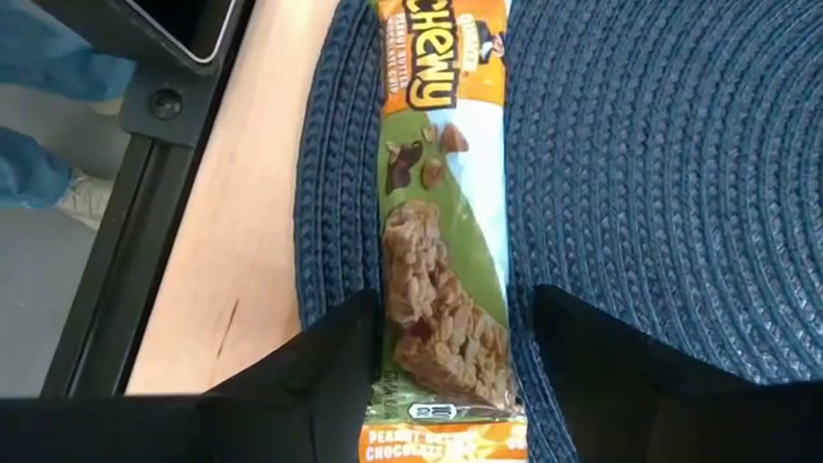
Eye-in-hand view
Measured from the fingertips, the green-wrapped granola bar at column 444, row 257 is 2.3cm away.
